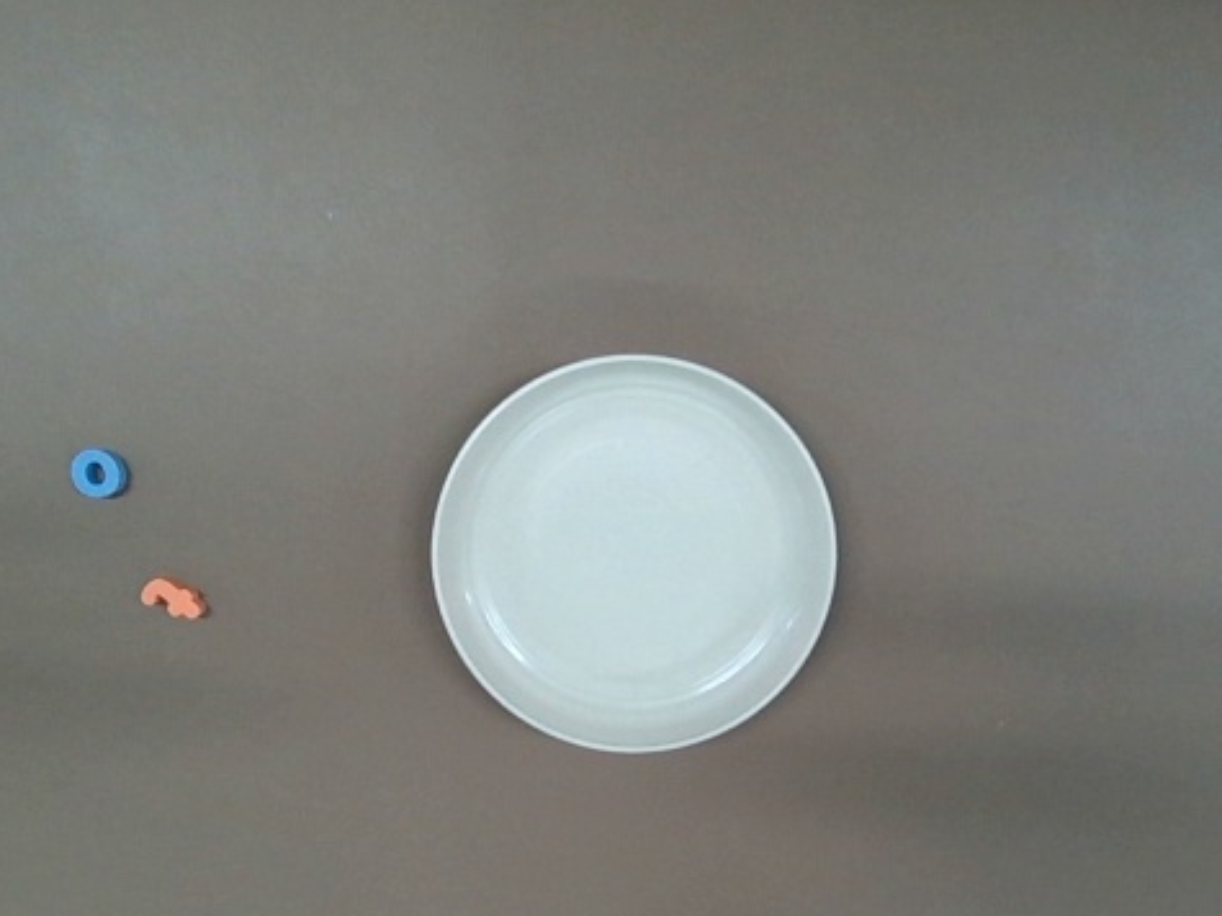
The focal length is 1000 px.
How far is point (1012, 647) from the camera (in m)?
0.52
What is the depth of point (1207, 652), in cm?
51.5
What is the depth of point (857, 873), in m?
0.55
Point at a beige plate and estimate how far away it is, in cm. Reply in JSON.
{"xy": [631, 557], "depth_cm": 50.8}
